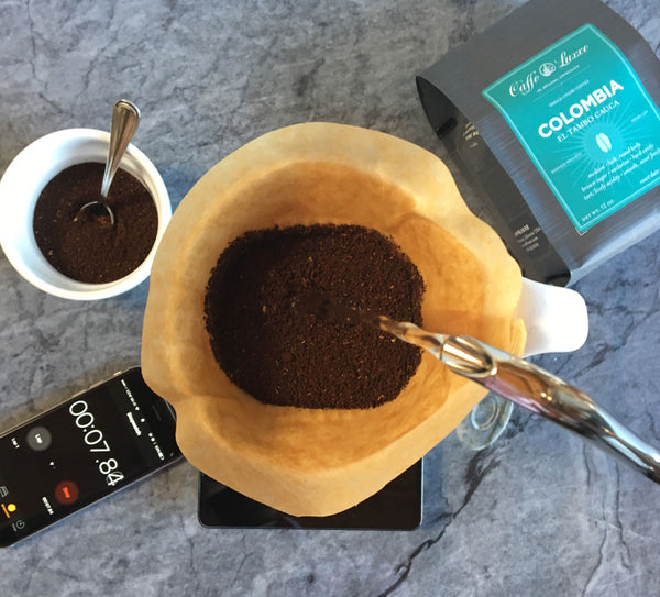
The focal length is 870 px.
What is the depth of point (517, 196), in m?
0.483
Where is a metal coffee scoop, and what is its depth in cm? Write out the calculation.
Pixel: (116, 152)
Endpoints: (98, 213), (130, 101)
Size in pixels = sqrt((130 - 98)^2 + (213 - 101)^2) = 116 px
Physical size ≈ 6.1 cm
Depth = focal length * physical size / size in pixels = 870 * 6.1 / 116 = 45.8 cm
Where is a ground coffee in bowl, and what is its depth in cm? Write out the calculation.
Pixel: (90, 230)
Endpoints: (34, 210), (155, 239)
Size in pixels = sqrt((155 - 34)^2 + (239 - 210)^2) = 124 px
Physical size ≈ 7.0 cm
Depth = focal length * physical size / size in pixels = 870 * 7.0 / 124 = 49.1 cm
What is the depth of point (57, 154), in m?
0.472
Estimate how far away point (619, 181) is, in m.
0.474
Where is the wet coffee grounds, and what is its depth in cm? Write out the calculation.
Pixel: (306, 336)
Endpoints: (205, 301), (420, 323)
Size in pixels = sqrt((420 - 205)^2 + (323 - 301)^2) = 216 px
Physical size ≈ 12.0 cm
Depth = focal length * physical size / size in pixels = 870 * 12.0 / 216 = 48.3 cm
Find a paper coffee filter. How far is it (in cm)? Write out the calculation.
Pixel: (323, 196)
Endpoints: (244, 493), (396, 140)
Size in pixels = sqrt((396 - 244)^2 + (493 - 140)^2) = 384 px
Physical size ≈ 19.6 cm
Depth = focal length * physical size / size in pixels = 870 * 19.6 / 384 = 44.4 cm
